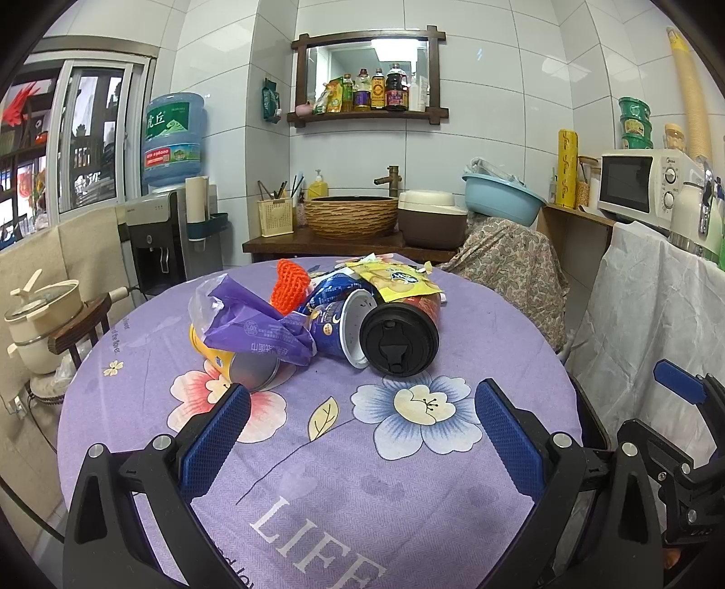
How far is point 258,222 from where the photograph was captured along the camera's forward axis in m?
1.088

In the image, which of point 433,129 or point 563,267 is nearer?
point 433,129

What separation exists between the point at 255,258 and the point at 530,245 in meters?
1.051

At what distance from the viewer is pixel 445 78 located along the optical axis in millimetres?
961

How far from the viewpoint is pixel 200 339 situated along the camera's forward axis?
0.232 m

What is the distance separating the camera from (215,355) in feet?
0.859

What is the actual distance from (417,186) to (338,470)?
1266 mm

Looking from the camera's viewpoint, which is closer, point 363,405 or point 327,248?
point 363,405

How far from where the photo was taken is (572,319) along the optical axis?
1.060 m

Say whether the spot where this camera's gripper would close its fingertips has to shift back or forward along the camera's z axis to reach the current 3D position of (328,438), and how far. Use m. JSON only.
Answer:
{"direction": "forward", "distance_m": 0.104}

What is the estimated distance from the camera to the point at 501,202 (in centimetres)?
84.1

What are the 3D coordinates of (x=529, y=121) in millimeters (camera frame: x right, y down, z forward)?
(809, -892, 956)

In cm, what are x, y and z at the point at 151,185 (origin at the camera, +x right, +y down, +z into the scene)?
(-85.1, -47.6, 79.8)

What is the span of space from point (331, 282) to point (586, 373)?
78.6 centimetres

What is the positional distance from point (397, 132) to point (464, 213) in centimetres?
62.4

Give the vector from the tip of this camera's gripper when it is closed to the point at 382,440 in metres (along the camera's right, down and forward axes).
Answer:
(0.017, 0.090, 0.103)

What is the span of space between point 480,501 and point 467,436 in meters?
0.073

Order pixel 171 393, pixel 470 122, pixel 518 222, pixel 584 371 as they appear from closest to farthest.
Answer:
pixel 171 393 → pixel 584 371 → pixel 518 222 → pixel 470 122

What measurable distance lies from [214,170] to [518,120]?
141.6 centimetres

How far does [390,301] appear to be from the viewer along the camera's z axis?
12.45 inches

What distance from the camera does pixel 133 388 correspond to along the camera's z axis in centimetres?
25.4

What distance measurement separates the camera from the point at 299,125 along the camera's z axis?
1.164 m

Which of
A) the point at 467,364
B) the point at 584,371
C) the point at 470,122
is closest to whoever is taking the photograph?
the point at 467,364

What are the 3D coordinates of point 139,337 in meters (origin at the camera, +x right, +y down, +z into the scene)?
(-0.379, 0.056, 0.355)

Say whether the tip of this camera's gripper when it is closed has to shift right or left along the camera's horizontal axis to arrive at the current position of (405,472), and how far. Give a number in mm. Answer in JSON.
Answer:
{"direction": "right", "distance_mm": 35}

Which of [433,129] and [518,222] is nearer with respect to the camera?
[518,222]

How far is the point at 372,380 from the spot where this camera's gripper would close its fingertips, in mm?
188
